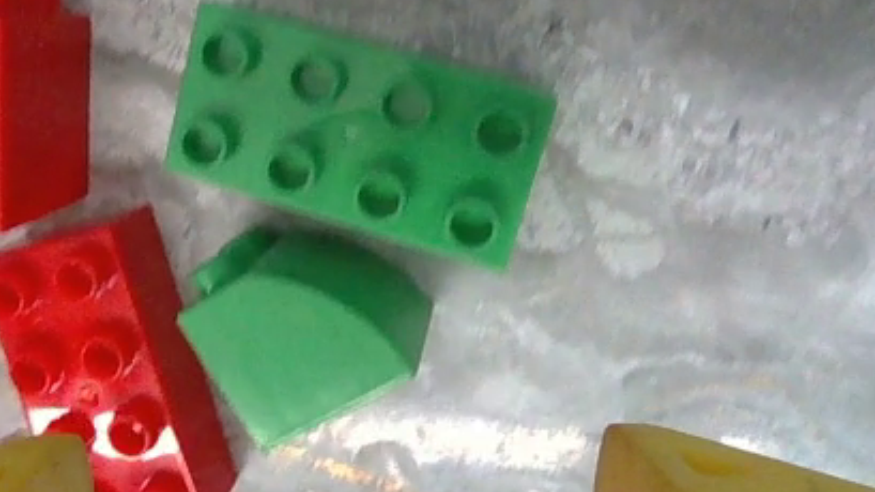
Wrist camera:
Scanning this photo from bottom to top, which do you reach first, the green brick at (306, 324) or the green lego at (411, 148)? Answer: the green brick
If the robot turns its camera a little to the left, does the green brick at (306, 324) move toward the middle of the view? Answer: yes
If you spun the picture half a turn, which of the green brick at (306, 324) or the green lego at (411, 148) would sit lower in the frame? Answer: the green lego
